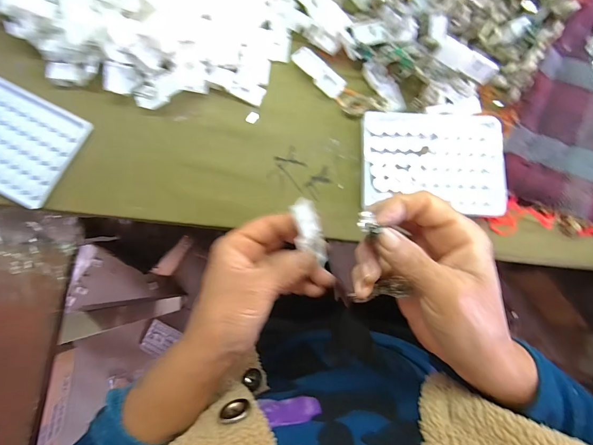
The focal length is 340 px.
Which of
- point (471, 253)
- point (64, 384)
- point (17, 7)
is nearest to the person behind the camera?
point (471, 253)

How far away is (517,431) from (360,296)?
0.393ft

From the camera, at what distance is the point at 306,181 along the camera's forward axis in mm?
334

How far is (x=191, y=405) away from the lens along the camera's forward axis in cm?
26.2

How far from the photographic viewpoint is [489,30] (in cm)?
33.8

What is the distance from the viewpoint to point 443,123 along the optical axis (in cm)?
33.6

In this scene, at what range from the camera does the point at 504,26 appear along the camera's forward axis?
0.335 metres

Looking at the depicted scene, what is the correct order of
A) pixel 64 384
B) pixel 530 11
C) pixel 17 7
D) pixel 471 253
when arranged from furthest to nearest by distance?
pixel 64 384 > pixel 530 11 > pixel 17 7 > pixel 471 253

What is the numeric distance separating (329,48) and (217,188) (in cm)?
17.8

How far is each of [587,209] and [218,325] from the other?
350mm

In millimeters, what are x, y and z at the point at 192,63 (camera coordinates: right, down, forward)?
(-100, -152, 327)

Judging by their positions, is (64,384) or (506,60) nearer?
(506,60)

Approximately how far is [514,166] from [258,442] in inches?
12.57

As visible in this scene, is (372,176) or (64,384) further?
(64,384)

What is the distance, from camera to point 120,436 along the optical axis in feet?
0.852

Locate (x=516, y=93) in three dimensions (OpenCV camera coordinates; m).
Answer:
(0.213, -0.125, 0.336)

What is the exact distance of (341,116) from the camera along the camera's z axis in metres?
0.344

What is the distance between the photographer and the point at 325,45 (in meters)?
0.342

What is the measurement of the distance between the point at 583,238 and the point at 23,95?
0.558 metres

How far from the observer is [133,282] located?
3.423 feet

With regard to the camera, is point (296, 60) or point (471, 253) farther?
point (296, 60)

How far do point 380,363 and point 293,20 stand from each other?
1.171 ft

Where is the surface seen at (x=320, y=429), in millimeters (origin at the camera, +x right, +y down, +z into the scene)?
(17, 149, 249)
